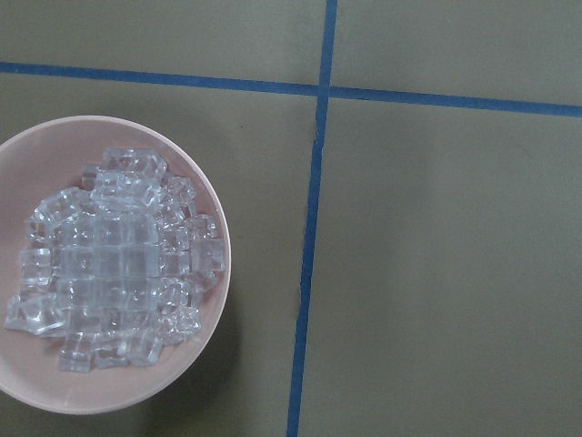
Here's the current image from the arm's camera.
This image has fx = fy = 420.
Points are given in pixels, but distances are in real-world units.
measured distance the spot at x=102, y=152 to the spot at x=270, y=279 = 17.5 centimetres
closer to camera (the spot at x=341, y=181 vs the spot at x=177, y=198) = the spot at x=177, y=198
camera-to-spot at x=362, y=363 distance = 37.1 centimetres
